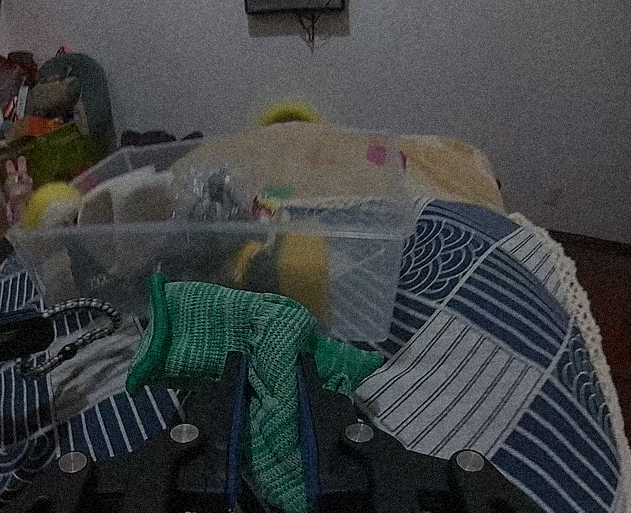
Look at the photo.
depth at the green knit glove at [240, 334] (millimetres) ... 117
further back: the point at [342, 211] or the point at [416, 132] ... point at [416, 132]
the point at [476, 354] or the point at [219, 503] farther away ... point at [476, 354]
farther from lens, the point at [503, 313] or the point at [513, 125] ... point at [513, 125]
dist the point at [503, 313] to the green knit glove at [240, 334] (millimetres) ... 147
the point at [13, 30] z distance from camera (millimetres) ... 1200
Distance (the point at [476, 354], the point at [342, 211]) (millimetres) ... 182
